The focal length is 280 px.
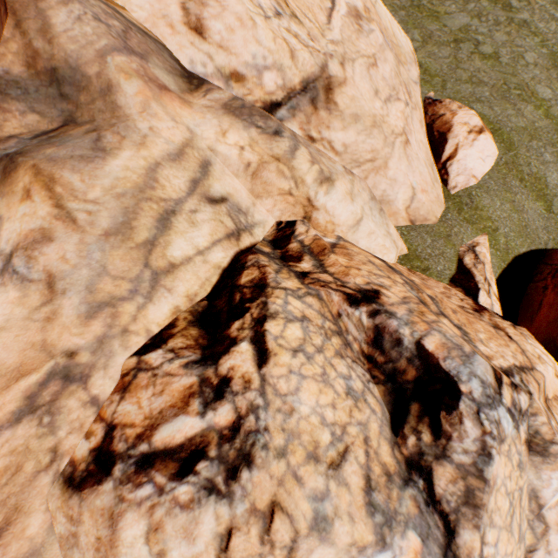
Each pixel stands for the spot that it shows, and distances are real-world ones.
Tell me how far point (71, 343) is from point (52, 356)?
0.68 feet

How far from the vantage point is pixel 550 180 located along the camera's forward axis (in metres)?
9.69

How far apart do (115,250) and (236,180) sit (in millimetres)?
2929

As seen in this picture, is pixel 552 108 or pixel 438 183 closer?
pixel 438 183

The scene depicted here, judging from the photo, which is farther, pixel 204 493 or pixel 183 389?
pixel 183 389

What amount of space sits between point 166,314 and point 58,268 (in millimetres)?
1378

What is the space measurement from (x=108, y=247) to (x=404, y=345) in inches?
165

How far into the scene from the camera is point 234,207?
545 cm

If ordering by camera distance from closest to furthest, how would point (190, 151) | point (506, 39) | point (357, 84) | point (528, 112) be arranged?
point (190, 151) → point (357, 84) → point (528, 112) → point (506, 39)

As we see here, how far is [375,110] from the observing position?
26.0 feet

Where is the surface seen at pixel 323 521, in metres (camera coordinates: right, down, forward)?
(0.36, 2.00, 2.30)

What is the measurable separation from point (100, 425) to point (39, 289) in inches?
70.3

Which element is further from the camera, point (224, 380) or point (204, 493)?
point (224, 380)

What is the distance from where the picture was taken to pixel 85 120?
4.54 meters

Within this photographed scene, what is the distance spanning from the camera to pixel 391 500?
2.70 metres

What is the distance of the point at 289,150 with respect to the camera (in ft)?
18.4

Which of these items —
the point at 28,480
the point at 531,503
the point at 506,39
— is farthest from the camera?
the point at 506,39

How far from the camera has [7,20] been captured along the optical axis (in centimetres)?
412

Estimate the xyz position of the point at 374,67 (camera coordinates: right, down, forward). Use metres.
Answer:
(2.84, -6.29, 8.30)

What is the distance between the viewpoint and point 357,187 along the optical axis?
662cm

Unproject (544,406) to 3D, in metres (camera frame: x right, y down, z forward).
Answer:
(4.26, 2.05, 4.47)

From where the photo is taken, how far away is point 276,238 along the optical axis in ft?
18.6

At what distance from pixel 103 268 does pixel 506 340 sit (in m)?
6.92
